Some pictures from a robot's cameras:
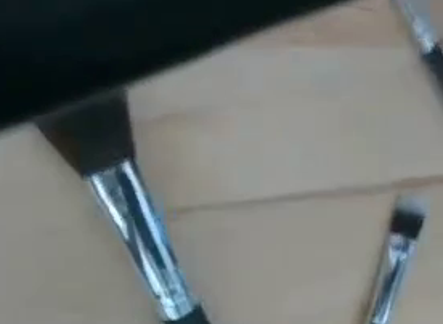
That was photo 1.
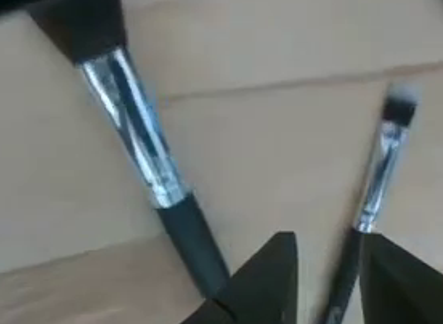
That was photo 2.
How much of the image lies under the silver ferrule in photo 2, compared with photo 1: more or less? more
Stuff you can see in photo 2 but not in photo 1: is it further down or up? down
